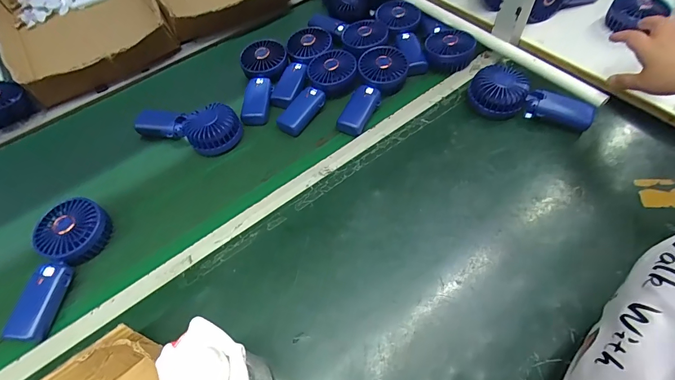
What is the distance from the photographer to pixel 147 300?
446 mm

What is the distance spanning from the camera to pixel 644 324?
0.248 meters

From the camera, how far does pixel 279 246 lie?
0.480 m

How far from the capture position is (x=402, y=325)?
418mm

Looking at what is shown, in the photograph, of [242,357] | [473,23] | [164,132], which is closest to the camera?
[242,357]

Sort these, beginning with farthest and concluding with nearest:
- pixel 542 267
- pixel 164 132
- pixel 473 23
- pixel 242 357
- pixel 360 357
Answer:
pixel 473 23 → pixel 164 132 → pixel 542 267 → pixel 360 357 → pixel 242 357

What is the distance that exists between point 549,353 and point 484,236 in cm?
14.8

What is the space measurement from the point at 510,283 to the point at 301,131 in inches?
14.87

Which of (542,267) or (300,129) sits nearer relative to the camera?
(542,267)

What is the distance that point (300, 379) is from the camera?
0.395 metres

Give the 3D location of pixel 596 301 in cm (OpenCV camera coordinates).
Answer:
(30.2, 13.0, 41.6)

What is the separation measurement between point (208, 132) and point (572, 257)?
54.0 cm

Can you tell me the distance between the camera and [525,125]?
0.568 metres

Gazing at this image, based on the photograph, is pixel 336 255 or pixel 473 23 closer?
pixel 336 255

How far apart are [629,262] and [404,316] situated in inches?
11.27

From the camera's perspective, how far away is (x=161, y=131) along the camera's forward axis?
1.941 ft

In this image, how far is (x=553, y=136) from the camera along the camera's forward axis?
0.552 meters

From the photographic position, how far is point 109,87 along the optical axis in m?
0.679

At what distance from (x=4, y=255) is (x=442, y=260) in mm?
606

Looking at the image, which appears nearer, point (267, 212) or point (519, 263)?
point (519, 263)

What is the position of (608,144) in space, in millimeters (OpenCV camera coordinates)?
(406, -69, 535)

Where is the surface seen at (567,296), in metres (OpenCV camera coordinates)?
(0.271, 0.126, 0.422)

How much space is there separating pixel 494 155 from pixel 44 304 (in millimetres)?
634
